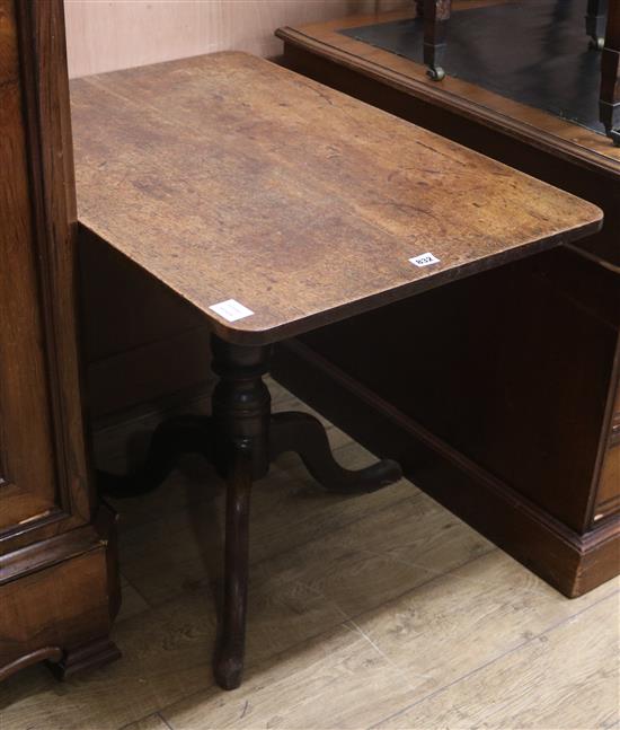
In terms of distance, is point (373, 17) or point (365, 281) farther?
point (373, 17)

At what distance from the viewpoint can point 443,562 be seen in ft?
6.82

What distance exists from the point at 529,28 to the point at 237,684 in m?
1.39

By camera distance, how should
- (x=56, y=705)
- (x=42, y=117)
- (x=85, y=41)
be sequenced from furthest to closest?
(x=85, y=41), (x=56, y=705), (x=42, y=117)

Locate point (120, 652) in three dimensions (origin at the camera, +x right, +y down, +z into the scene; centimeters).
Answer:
(-30, 46, 183)

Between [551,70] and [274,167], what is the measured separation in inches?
25.3

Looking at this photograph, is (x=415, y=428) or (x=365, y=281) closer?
(x=365, y=281)

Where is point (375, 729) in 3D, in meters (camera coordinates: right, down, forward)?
(0.10, 0.55, 1.74)

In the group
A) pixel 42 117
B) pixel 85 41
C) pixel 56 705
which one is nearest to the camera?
pixel 42 117

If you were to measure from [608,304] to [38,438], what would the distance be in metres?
0.88

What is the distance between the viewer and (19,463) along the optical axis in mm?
1603

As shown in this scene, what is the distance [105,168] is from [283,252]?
37 centimetres

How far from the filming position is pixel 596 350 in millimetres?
1812

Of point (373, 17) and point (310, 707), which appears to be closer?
point (310, 707)

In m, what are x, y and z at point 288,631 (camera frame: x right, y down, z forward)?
(-0.04, 0.45, 1.91)

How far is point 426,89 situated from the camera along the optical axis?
6.41 feet

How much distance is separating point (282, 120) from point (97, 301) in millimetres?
627

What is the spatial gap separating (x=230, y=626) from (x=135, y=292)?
0.80m

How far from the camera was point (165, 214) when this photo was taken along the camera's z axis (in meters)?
1.56

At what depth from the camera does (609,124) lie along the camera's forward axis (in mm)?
1750

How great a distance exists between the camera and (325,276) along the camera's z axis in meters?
1.43

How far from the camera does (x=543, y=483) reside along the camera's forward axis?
2.00 m

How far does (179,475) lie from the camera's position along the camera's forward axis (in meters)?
2.28
